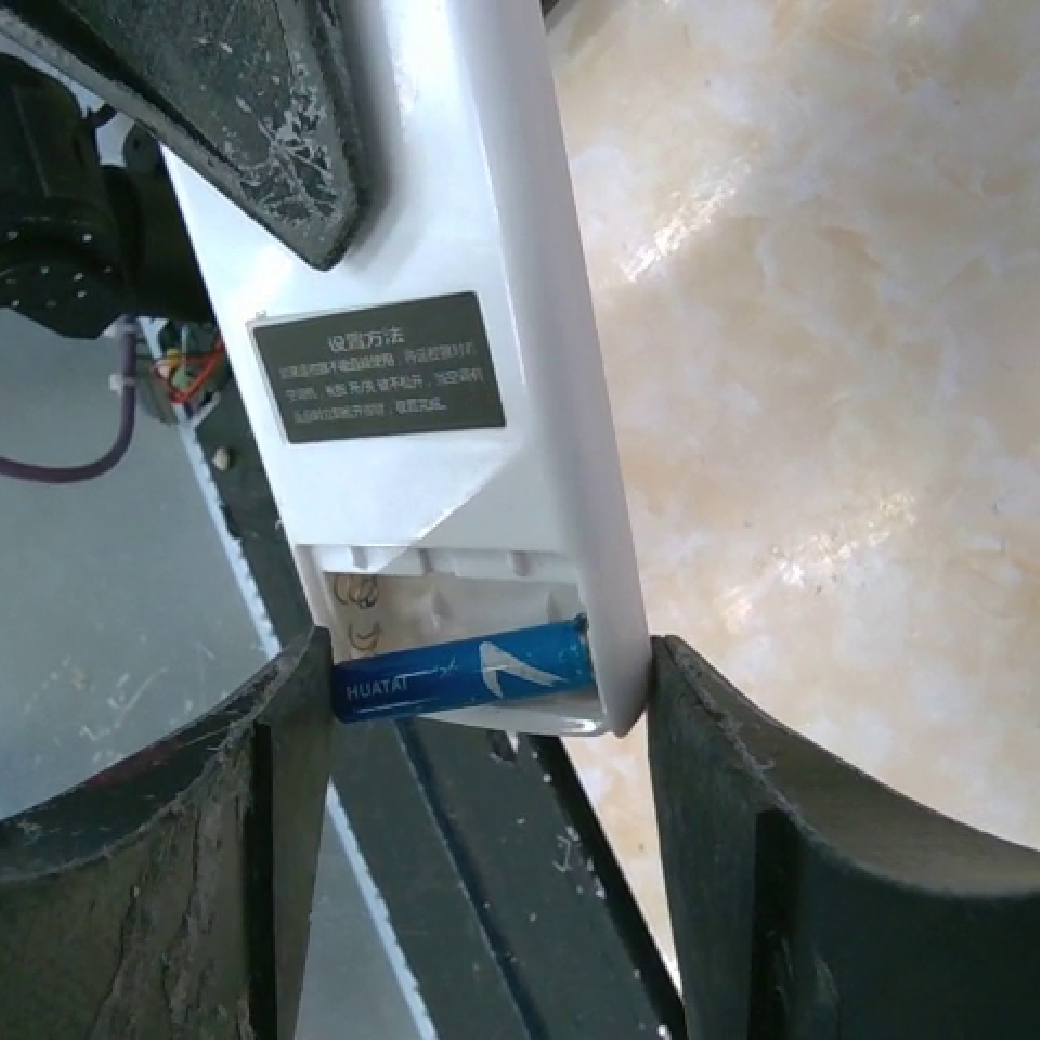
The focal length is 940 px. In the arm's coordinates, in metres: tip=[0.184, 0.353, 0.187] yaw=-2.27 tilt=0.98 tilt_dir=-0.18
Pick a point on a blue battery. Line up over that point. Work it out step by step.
Blue battery: at (527, 661)
Going straight down, the gripper lands at: (493, 655)
Gap right in the image ~ 0.014 m
Gap up in the image ~ 0.002 m
Image right, in the arm's axes = (cos(yaw), sin(yaw)) = (cos(-2.27), sin(-2.27)) = (-0.644, -0.765)
Image up, in the arm's axes = (-sin(yaw), cos(yaw)) = (0.765, -0.644)
Move = gap right * image right + gap up * image up = 0.014 * (-0.644, -0.765) + 0.002 * (0.765, -0.644) = (-0.007, -0.012) m
Goal = tip + move = (0.184, 0.353) + (-0.007, -0.012) = (0.177, 0.341) m
Distance to move = sqrt((-0.007)**2 + (-0.012)**2) = 0.014 m
Lined up to begin with (within 0.02 m)? 0.014 < 0.02, so yes
